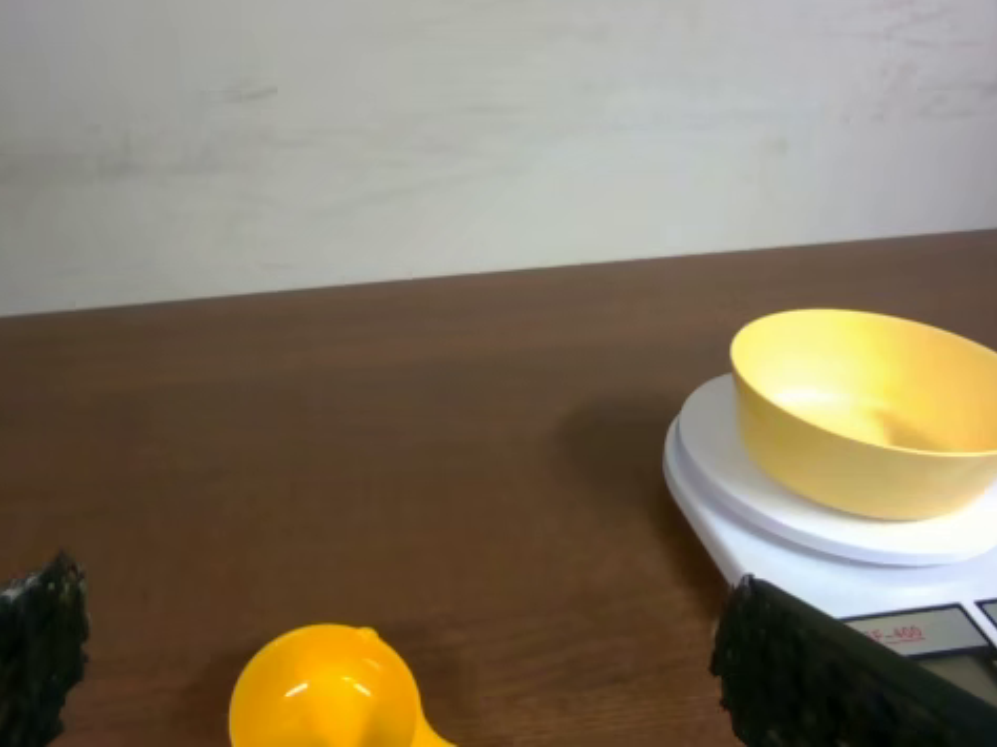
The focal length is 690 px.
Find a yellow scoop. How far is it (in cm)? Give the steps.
Pixel: (324, 687)
Edges: (236, 685), (415, 685)
Size in the image = 415 − 236 = 179 px
True size ≈ 6.2 cm
Distance from the camera = focal length × true size / size in the image = 690 × 6.2 / 179 = 23.9 cm
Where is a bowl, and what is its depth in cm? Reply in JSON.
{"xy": [890, 413], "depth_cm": 33.8}
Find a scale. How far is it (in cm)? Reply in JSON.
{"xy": [955, 586], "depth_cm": 27.1}
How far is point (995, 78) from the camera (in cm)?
59.0
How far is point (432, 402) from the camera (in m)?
0.449
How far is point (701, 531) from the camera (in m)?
0.316
